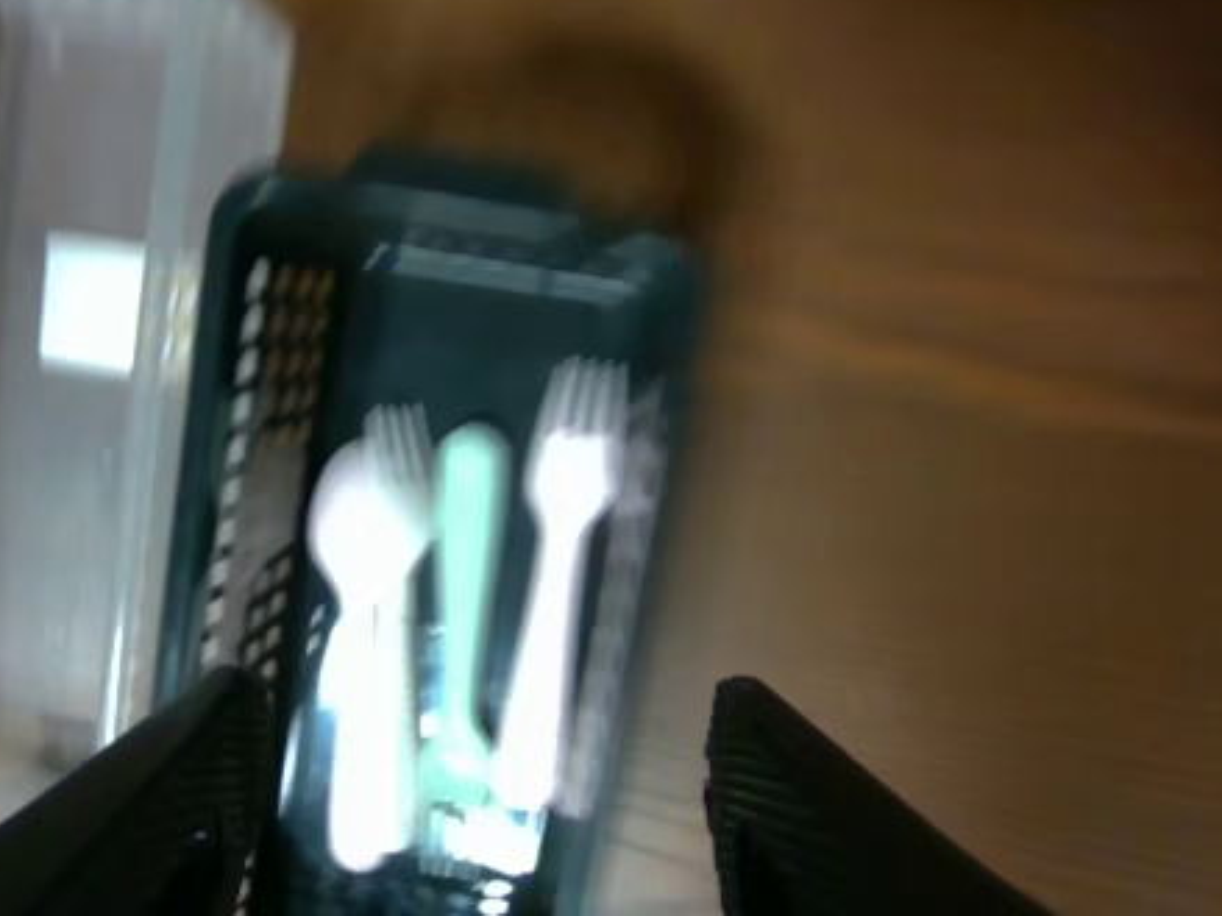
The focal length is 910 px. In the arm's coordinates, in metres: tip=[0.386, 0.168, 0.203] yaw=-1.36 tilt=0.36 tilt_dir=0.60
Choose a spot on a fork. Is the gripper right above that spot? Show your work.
Fork: pixel (574, 455)
Where the gripper would land: (574, 460)
Gap right in the image ≈ 0.000 m
Gap up in the image ≈ 0.002 m
Image right, in the arm's axes = (cos(yaw), sin(yaw)) = (cos(-1.36), sin(-1.36)) = (0.209, -0.978)
Image up, in the arm's axes = (-sin(yaw), cos(yaw)) = (0.978, 0.209)
Move = gap right · image right + gap up · image up = 0.000 · (0.209, -0.978) + 0.002 · (0.978, 0.209) = (0.002, 0.000) m
New position = tip + move = (0.386, 0.168) + (0.002, 0.000) = (0.388, 0.168) m
Length of the move = √(0.002² + 0.000²) = 0.002 m
Lined up (within 0.02 m)? 0.002 < 0.02, so yes
